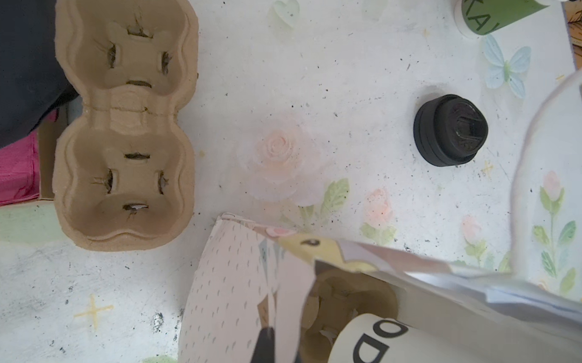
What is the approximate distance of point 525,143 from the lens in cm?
47.6

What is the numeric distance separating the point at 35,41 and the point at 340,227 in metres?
0.341

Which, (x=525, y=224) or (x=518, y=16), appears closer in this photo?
(x=518, y=16)

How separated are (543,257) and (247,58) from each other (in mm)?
536

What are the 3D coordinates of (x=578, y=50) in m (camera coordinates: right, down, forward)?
(0.556, -0.238, 0.585)

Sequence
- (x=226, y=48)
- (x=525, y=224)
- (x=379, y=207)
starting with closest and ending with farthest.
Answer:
(x=226, y=48)
(x=379, y=207)
(x=525, y=224)

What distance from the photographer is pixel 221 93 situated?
12.57 inches

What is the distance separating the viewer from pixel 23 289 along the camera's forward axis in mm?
249

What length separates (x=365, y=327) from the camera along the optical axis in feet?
0.560

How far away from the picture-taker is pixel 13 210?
250mm

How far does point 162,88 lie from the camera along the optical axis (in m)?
0.267

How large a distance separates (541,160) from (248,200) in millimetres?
487

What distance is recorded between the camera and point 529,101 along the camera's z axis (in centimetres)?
48.4

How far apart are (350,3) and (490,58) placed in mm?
249

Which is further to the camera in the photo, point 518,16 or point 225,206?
point 518,16

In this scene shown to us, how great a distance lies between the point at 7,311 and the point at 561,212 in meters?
0.747

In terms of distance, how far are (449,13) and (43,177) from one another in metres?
0.535

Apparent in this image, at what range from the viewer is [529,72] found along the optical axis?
48.8cm

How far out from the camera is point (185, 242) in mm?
298

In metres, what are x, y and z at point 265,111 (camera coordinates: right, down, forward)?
(-0.031, -0.077, 0.335)

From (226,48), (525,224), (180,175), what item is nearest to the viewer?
(180,175)

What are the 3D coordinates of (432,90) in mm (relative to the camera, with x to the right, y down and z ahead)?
(200, -121, 419)
